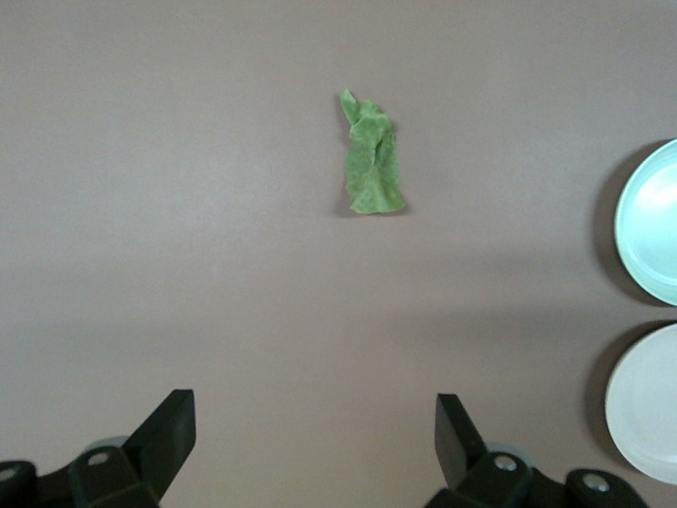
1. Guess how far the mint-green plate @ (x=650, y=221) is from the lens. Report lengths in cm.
Close to 47.4 centimetres.
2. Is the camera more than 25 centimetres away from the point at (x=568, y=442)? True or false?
True
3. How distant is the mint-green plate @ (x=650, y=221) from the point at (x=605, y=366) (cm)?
approx 18.1 centimetres
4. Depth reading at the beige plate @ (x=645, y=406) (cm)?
It's 49.2 centimetres away.
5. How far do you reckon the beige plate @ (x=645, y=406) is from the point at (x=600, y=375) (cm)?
Around 6.3 centimetres.
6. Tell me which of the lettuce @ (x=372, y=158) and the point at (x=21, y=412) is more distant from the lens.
I'd go with the point at (x=21, y=412).
